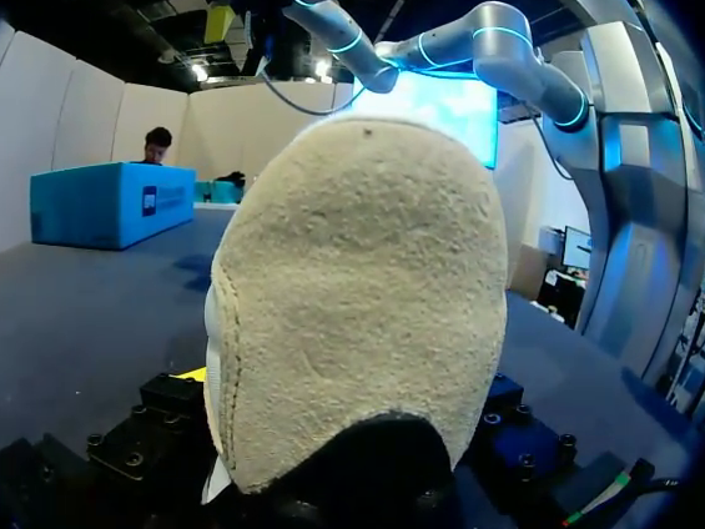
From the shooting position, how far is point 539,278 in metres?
2.347

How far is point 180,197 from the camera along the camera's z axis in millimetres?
523

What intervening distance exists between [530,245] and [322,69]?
14.403ft

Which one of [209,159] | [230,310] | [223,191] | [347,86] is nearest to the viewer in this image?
[230,310]

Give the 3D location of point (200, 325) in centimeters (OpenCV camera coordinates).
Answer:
(-11.9, 4.9, 18.0)

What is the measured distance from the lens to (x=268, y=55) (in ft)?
0.805

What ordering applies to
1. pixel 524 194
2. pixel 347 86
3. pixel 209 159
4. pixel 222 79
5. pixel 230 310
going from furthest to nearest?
pixel 222 79 > pixel 524 194 > pixel 209 159 > pixel 347 86 > pixel 230 310

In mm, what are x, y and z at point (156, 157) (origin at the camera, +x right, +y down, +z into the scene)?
(-1354, -751, 1356)

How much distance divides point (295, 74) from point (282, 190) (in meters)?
5.114

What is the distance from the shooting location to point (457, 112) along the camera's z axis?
1404 mm

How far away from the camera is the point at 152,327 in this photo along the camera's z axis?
0.157m

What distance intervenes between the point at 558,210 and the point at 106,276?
127.94 inches

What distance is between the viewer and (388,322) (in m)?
0.052

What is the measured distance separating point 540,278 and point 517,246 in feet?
1.561

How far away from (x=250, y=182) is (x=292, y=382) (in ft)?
7.851

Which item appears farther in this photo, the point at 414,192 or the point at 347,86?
the point at 347,86

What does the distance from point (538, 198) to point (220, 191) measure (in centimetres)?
316.3

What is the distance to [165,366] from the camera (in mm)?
125

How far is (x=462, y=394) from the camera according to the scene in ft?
0.176

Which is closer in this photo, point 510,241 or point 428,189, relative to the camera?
point 428,189

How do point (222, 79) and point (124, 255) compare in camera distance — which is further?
point (222, 79)

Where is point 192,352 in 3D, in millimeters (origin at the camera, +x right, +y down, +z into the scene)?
(-106, 60, 146)

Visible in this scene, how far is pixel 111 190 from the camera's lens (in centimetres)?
26.4
